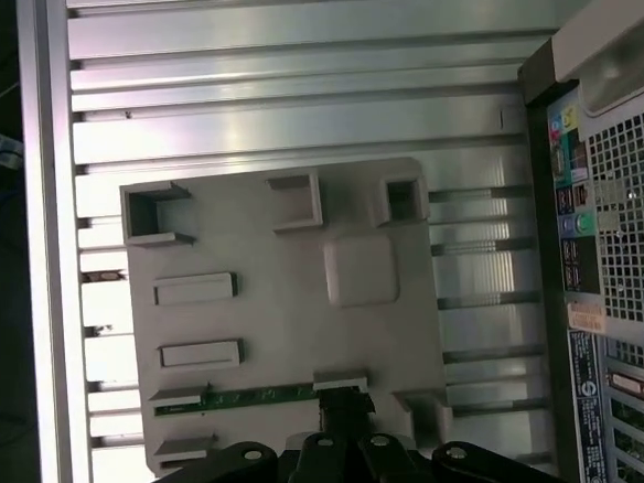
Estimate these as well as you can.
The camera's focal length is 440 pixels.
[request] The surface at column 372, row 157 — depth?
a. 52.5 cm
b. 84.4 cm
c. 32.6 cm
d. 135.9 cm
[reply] c
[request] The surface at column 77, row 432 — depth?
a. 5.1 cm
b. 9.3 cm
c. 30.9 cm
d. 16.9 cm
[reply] c
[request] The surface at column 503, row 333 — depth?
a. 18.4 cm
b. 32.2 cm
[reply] b
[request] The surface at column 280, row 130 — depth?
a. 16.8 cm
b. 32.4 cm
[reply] b
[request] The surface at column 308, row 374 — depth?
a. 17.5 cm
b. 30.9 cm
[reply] b
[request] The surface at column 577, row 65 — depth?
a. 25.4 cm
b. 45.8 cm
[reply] a
